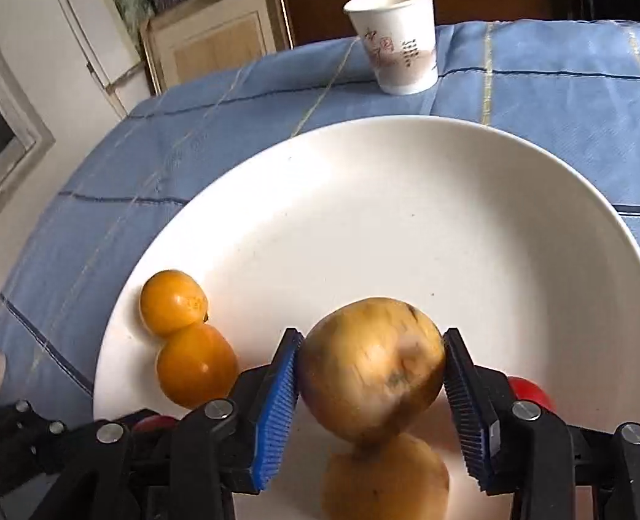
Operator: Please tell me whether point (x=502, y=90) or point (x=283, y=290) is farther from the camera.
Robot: Point (x=502, y=90).
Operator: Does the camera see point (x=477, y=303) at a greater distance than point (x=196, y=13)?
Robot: No.
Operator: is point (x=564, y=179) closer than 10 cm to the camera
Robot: No.
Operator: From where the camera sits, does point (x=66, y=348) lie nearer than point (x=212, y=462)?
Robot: No.
